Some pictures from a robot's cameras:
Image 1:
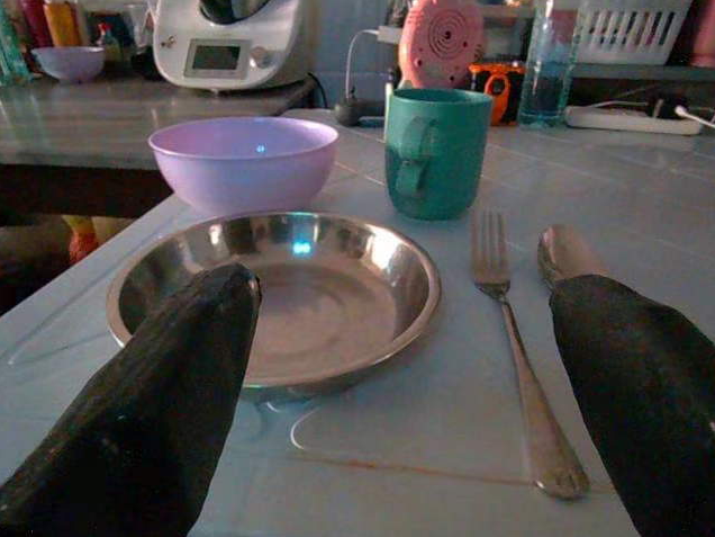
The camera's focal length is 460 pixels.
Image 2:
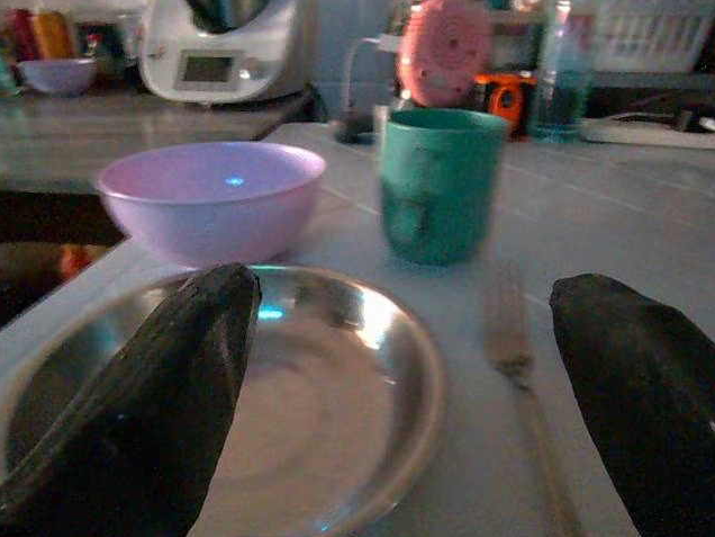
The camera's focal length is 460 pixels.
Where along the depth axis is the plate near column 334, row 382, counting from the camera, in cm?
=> ~20.7 centimetres
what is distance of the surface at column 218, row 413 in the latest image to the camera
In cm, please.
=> ~7.6 centimetres
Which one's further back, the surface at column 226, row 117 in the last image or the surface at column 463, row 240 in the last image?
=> the surface at column 226, row 117 in the last image
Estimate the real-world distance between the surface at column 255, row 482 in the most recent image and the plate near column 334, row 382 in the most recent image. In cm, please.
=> ~5.5 centimetres
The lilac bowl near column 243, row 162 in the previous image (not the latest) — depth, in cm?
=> ~29.1 centimetres
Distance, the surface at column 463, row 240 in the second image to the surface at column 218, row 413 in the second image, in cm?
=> ~24.0 centimetres
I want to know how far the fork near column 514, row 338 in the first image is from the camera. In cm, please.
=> ~23.4 centimetres
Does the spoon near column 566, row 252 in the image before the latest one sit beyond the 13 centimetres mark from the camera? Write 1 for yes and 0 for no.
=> 1
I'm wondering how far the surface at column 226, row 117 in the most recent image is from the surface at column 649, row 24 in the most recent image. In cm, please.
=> ~64.8 centimetres
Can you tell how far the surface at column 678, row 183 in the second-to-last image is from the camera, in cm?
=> ~47.6 centimetres
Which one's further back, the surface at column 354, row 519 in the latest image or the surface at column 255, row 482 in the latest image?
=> the surface at column 255, row 482 in the latest image
